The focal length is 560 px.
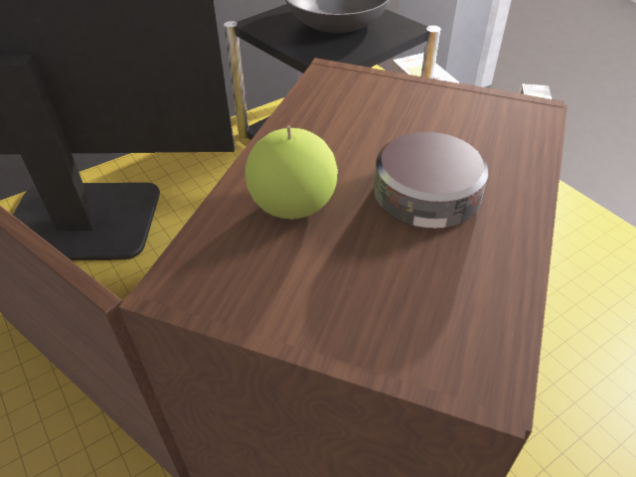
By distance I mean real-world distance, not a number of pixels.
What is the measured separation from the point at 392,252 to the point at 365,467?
15.7cm

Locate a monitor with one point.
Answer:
[105,105]

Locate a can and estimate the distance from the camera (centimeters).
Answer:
[429, 180], 40.7 centimeters

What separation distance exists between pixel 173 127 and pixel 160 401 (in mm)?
408

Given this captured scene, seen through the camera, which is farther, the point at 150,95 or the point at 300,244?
the point at 150,95

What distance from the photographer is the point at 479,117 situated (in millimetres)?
528

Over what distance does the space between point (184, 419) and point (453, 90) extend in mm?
403

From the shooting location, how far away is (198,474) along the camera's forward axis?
0.554 meters

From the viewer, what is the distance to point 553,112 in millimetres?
533

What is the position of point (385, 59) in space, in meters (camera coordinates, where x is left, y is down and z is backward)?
(-0.099, -0.266, -0.825)

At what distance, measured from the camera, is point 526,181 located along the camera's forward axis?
1.511 feet

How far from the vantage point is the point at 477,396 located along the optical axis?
32.3cm

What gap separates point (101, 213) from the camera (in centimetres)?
87.0

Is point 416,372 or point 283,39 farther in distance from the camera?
point 283,39

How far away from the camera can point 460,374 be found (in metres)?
0.333

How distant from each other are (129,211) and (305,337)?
1.981 feet

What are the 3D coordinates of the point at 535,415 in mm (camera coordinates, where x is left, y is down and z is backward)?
(-248, 203, -636)

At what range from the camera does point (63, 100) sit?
28.17 inches

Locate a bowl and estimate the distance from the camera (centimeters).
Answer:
(337, 7), 91.3 centimeters

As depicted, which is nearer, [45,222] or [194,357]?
[194,357]
